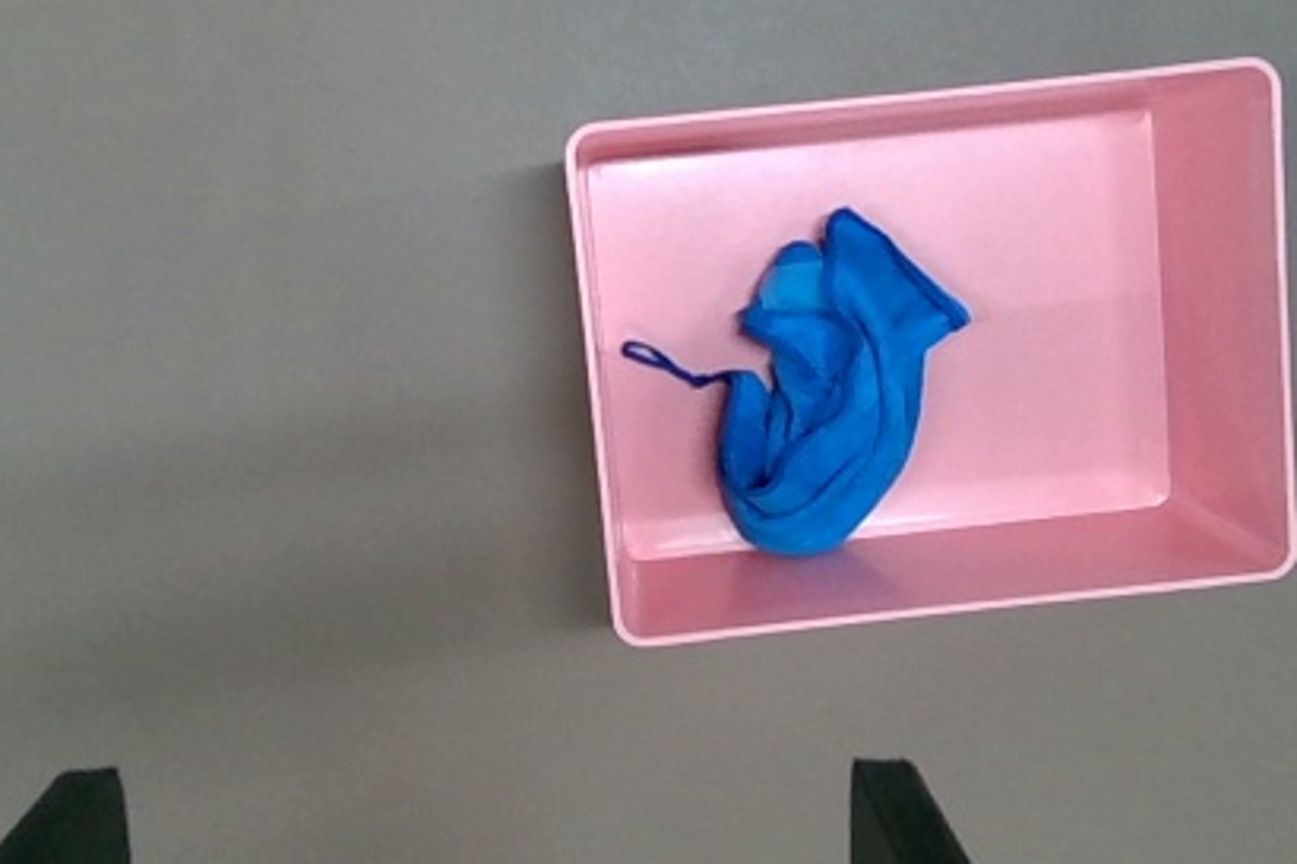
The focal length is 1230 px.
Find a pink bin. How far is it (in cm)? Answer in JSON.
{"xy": [1108, 416], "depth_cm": 66.1}
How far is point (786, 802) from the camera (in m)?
0.692
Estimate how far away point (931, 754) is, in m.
0.689
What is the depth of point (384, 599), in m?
0.675
